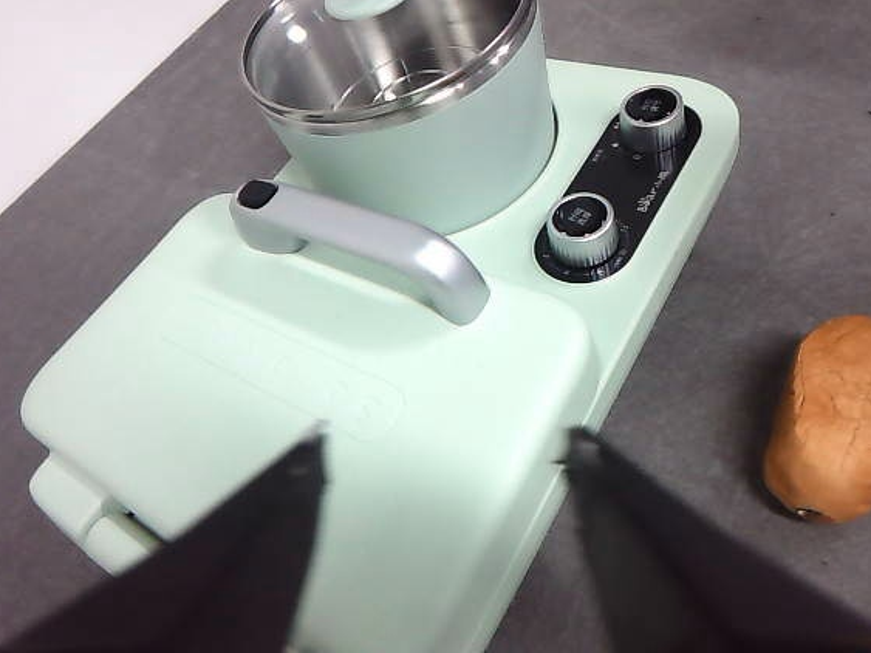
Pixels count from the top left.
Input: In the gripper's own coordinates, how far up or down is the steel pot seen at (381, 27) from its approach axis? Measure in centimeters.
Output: Up 6.7 cm
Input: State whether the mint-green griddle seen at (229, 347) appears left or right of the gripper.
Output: Left
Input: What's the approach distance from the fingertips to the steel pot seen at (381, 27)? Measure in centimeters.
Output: 28.4 cm
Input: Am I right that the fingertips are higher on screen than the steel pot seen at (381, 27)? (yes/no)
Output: No
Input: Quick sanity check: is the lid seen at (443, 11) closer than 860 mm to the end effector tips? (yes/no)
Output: Yes
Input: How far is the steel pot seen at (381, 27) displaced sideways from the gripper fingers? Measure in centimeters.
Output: Left 3.5 cm
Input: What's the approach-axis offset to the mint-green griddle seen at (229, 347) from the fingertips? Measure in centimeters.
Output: 19.8 cm
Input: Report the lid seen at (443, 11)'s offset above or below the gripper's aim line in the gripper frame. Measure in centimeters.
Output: Up 7.5 cm
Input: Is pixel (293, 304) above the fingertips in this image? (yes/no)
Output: Yes
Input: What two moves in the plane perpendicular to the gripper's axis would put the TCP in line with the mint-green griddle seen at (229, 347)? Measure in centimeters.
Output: Left 10.4 cm; down 7.5 cm
